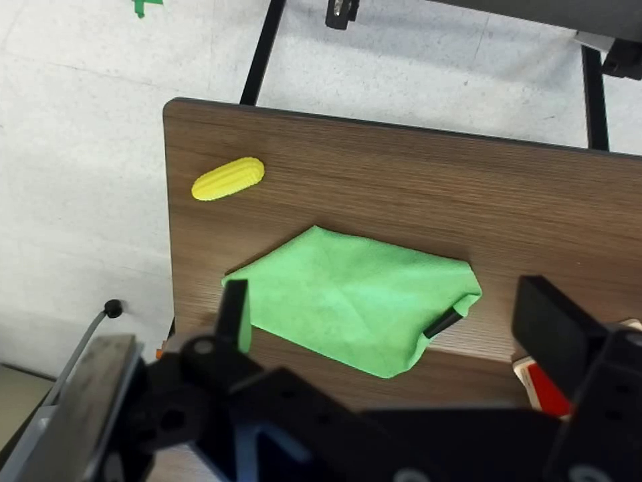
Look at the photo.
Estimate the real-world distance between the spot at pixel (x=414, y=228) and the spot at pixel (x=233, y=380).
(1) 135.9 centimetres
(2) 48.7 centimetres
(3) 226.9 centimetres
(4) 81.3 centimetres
2
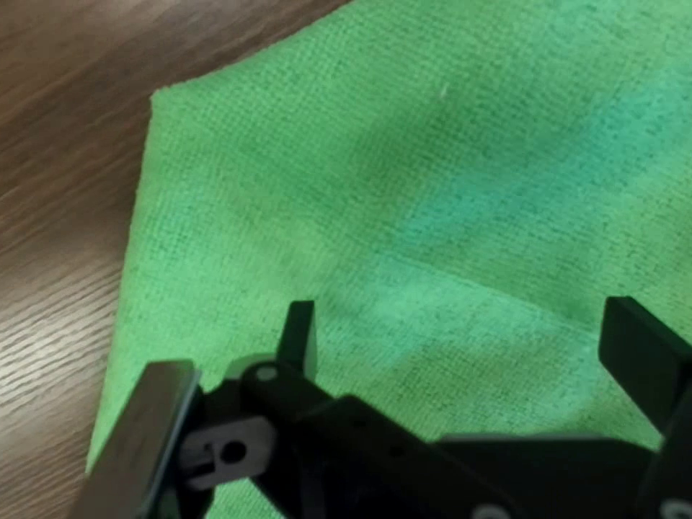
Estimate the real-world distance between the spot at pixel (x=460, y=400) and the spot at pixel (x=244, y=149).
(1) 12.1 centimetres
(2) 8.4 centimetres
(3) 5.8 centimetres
1
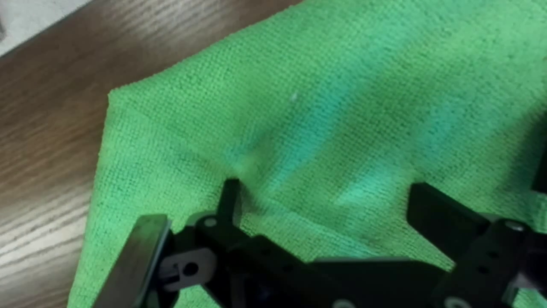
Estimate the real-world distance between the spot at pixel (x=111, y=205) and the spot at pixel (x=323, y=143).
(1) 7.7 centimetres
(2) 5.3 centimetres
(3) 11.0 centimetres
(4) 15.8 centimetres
3
